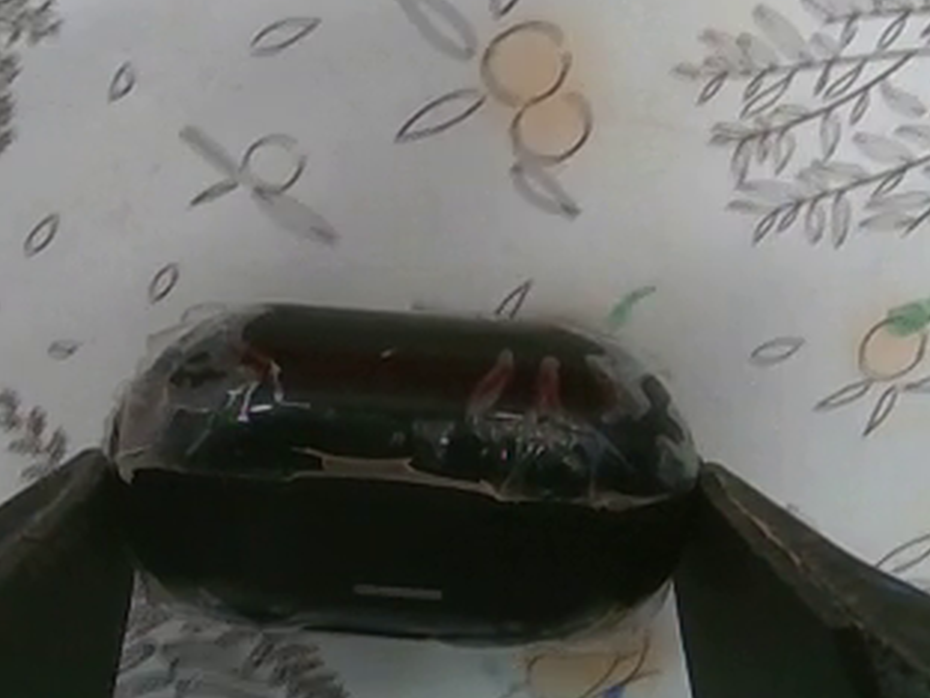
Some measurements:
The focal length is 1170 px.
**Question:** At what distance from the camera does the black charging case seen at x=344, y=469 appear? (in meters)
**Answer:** Approx. 0.121 m

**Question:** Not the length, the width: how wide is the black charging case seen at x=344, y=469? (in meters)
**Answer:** Approx. 0.035 m

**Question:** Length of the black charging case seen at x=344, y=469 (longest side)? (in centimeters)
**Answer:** Approx. 6.3 cm

